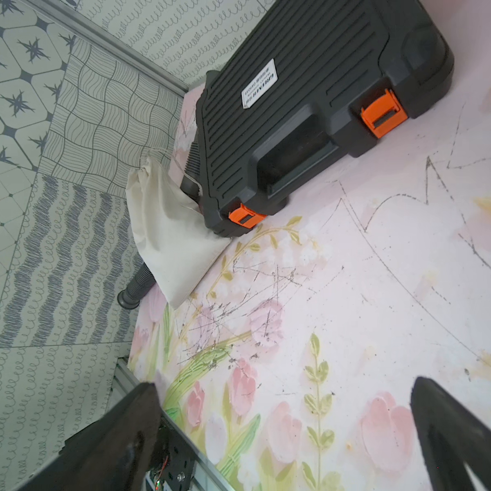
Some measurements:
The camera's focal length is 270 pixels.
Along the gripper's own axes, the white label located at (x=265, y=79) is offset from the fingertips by 3cm to the left, 10cm up and 39cm forward.
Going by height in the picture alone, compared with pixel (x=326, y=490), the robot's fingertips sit higher.
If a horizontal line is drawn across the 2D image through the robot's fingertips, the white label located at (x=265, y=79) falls above it.
